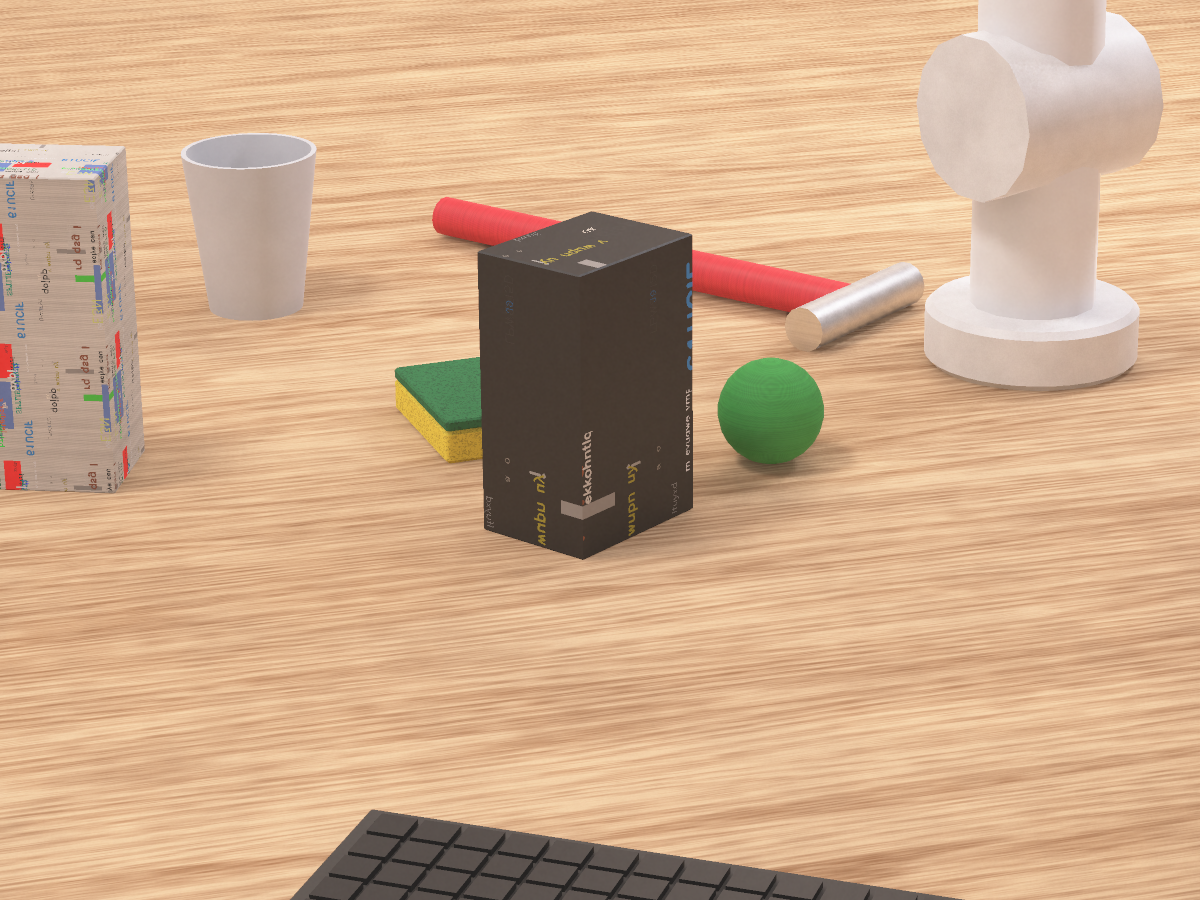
From where this photo was taken, how far away is the ball @ (770,410)?
1.73 meters from the camera.
Find the distance between the cup @ (252,221) and the camera.
Close to 1.97 meters.
how far is the box @ (586,382) from the hammer @ (732,278) in real life
~0.42 meters
I wonder if the hammer @ (732,278) is further away from the camera than the box @ (586,382). Reply YES or NO.
YES
3.3 meters: is the surface at (165,171) farther than that from the camera? Reply YES or NO.
NO
Length of the straight line joining the ball @ (770,410) and the cup @ (252,221)?
Roughly 0.40 meters in a straight line.
I'd like to know the distance between the surface at (142,258) and the surface at (82,278).
approx 0.43 meters
Which of the surface at (721,295) or the surface at (82,278) is the shorter distance from the camera?
That's the surface at (82,278).
